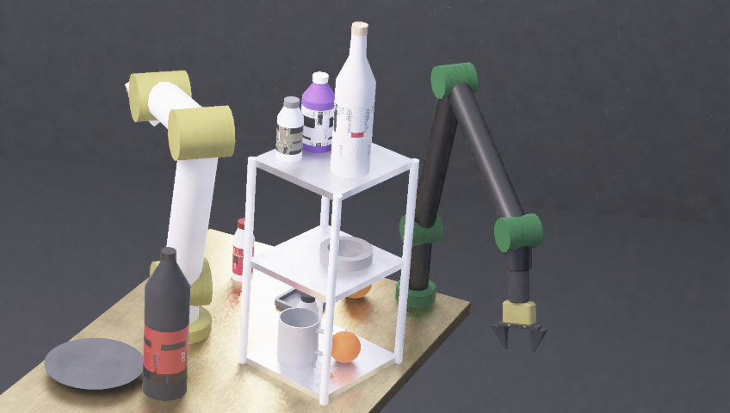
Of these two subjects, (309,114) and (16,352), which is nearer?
(309,114)

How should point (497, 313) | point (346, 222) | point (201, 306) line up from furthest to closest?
point (346, 222)
point (497, 313)
point (201, 306)

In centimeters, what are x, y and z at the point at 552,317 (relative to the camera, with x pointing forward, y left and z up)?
(644.0, -57.7, -34.1)

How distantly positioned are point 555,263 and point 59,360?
2.842 meters

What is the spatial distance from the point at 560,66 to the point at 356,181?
2.987m

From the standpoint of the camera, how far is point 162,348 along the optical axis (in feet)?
13.319

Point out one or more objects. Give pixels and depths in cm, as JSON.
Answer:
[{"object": "bottle", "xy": [354, 110], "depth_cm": 395.0}]

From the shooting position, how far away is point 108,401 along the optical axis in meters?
4.097

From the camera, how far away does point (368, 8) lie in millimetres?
6852

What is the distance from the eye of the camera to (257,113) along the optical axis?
7051 millimetres

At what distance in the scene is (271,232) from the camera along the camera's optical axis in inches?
268.58

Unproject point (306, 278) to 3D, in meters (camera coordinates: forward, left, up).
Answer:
(4.107, 0.114, -0.141)

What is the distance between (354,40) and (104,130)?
332.6 centimetres

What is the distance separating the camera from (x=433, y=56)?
22.665ft

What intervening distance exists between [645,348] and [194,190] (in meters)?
2.554

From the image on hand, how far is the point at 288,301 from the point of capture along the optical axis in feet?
14.757

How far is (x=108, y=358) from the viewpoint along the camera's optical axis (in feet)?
13.894
